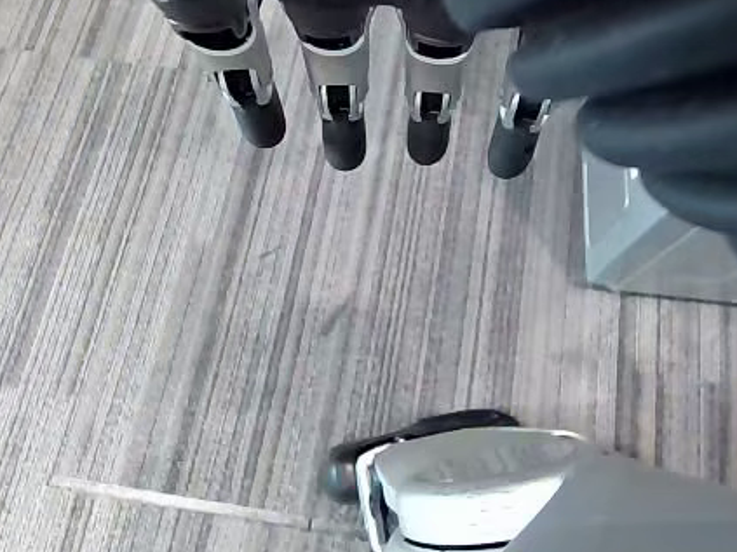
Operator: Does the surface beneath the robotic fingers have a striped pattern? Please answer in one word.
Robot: Yes
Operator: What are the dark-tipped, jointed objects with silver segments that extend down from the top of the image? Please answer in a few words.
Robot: Robotic hand fingers
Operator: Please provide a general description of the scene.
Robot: The photo looks past the dark and silver fingers of a robotic hand toward a grey surface with a streaked, striped pattern. A white and dark mechanical part extends in from the bottom, and blurred dark shapes fill the upper right corner. Part of a grey, box-like object is visible at the right edge.
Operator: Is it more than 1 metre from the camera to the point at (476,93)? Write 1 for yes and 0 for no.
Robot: 0
